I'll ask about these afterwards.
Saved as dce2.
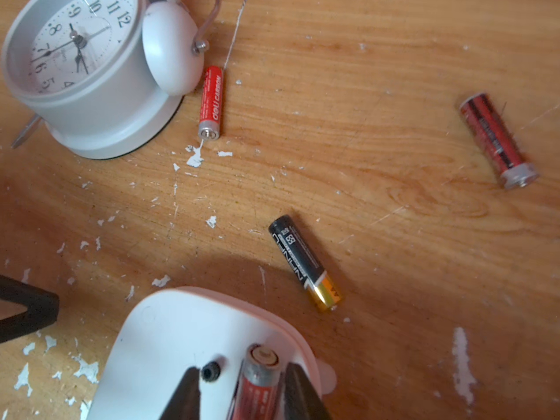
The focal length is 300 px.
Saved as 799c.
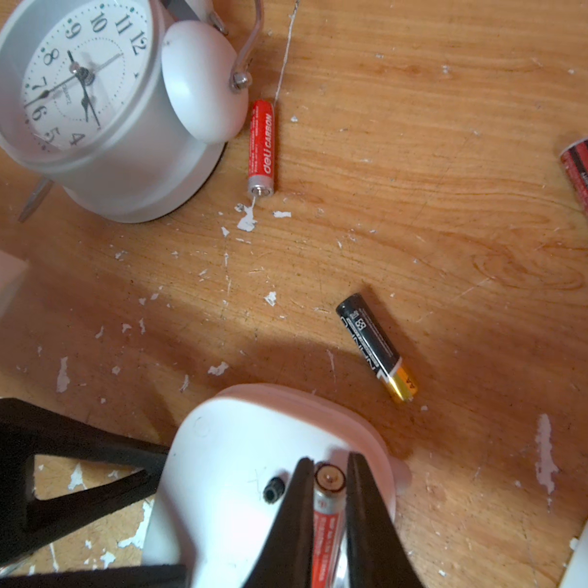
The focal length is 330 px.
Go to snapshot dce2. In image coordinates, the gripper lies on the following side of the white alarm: right.
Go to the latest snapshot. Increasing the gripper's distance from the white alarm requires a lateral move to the right.
